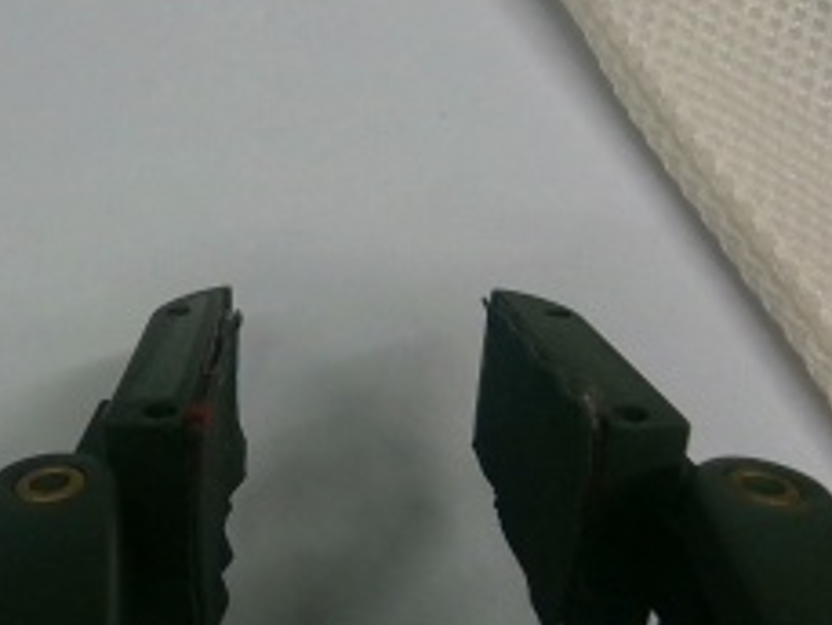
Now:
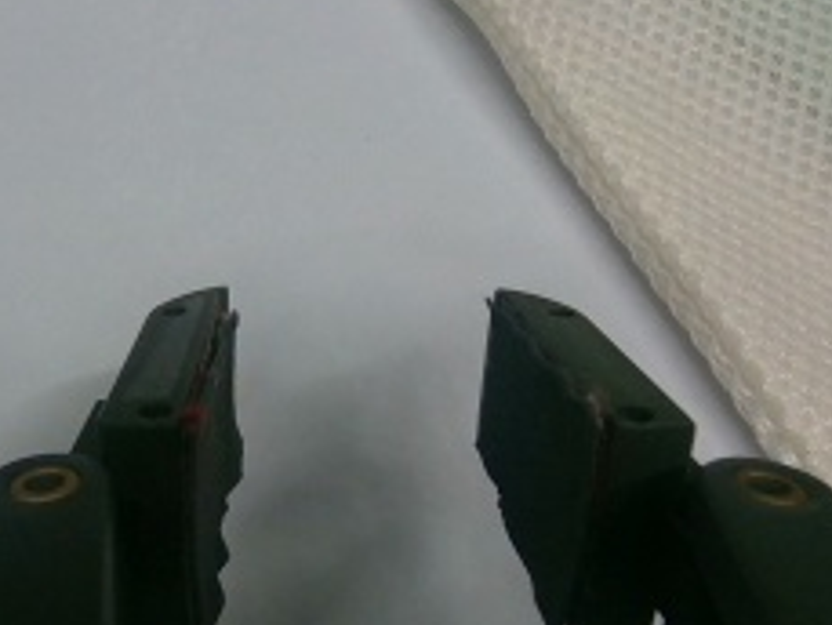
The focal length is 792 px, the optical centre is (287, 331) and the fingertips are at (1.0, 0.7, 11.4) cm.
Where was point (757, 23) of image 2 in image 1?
out of view
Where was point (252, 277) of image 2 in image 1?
[308, 256]
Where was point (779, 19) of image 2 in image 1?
out of view
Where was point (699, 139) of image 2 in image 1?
[796, 123]
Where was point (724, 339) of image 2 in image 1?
[822, 336]
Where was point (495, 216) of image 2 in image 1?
[575, 200]
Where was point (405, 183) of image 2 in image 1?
[478, 163]
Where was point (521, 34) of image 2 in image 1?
[607, 7]
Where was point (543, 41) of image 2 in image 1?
[631, 15]
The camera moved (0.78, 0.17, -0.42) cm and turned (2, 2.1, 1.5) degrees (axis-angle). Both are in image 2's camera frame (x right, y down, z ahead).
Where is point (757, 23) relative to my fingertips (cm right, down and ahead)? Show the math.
Match in image 1: out of view, so can't triangulate
Depth by eye: about 17.3 cm
Right of the camera: about 10.4 cm
Down from the camera: about -6.8 cm
From the fingertips = (right, down, depth) - fingertips = (10.4, -6.8, 17.3) - (1.0, 0.7, 11.4) = (9.4, -7.5, 5.9) cm
Would the fingertips close on that exact spot? no
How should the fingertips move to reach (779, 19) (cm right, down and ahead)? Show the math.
Match in image 1: out of view, so can't triangulate
Depth by eye: about 17.3 cm
Right of the camera: about 10.9 cm
Down from the camera: about -6.9 cm
From the fingertips = (right, down, depth) - fingertips = (10.9, -6.9, 17.3) - (1.0, 0.7, 11.4) = (9.9, -7.6, 5.9) cm
Would the fingertips close on that exact spot? no
